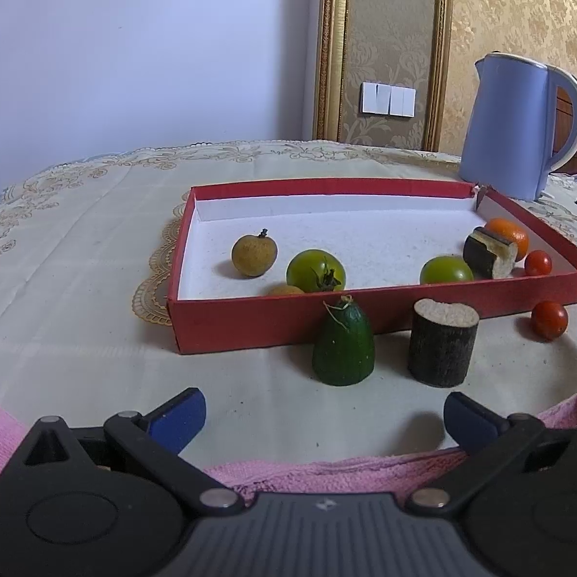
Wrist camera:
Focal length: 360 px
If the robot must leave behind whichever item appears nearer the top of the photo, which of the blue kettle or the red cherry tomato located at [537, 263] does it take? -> The red cherry tomato.
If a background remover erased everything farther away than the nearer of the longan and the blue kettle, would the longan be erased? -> No.
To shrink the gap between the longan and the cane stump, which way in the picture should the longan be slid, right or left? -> Right.
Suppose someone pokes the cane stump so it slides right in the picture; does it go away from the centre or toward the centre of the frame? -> Away from the centre.
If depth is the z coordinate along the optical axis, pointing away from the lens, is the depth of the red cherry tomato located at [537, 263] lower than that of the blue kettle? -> Yes.
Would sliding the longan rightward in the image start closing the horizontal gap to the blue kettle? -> Yes.
